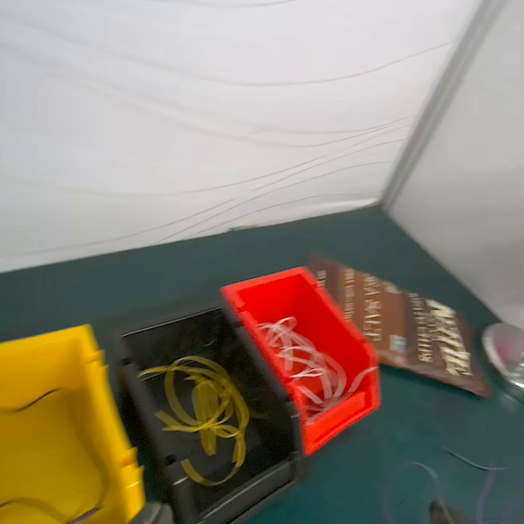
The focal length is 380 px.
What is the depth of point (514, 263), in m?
0.71
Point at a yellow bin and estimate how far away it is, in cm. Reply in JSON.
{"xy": [13, 453], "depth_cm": 31.2}
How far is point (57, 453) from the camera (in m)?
0.32
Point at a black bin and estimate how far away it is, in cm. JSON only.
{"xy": [207, 332], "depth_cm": 40.3}
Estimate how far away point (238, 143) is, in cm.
53.1
